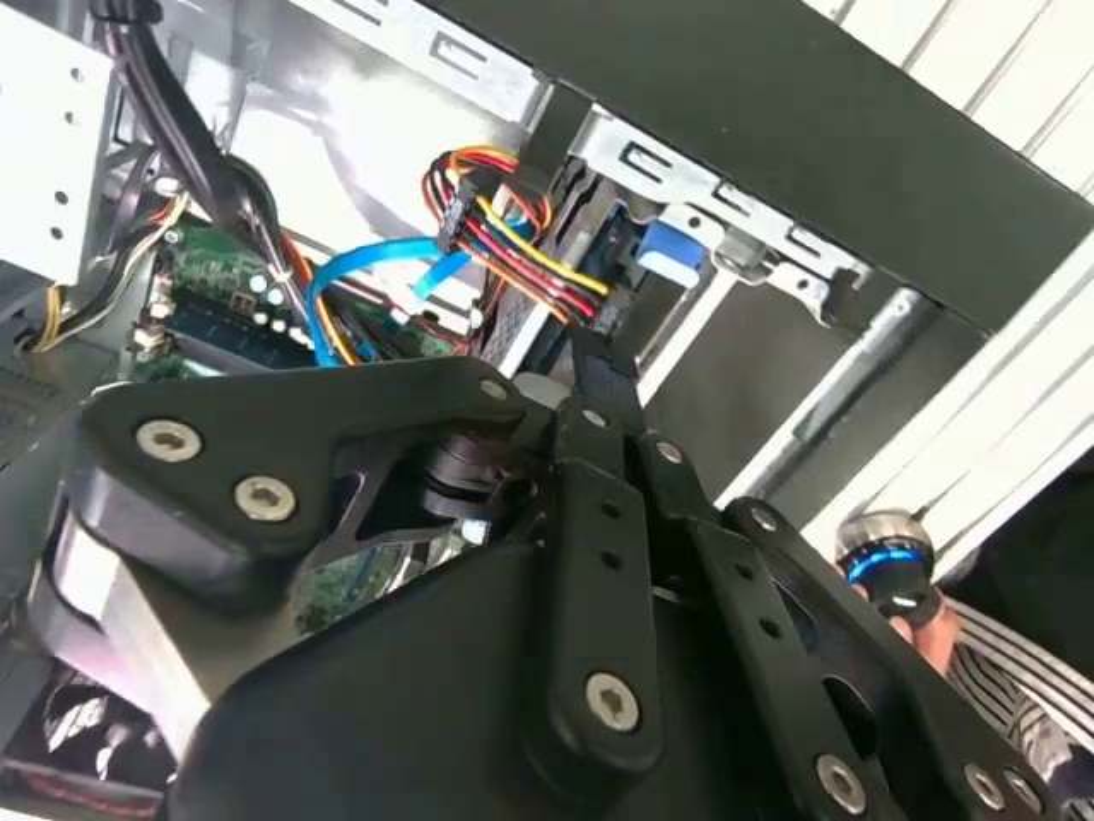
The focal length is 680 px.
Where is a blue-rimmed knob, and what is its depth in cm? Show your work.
Pixel: (886, 555)
Opposite edges: (878, 511), (895, 614)
Size in pixels = √((895 − 878)² + (614 − 511)²) = 104 px
Real size ≈ 6.5 cm
Distance from the camera = focal length × real size / size in pixels = 680 × 6.5 / 104 = 42.5 cm
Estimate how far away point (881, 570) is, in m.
0.426
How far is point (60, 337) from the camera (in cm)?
33.4
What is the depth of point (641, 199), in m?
0.177
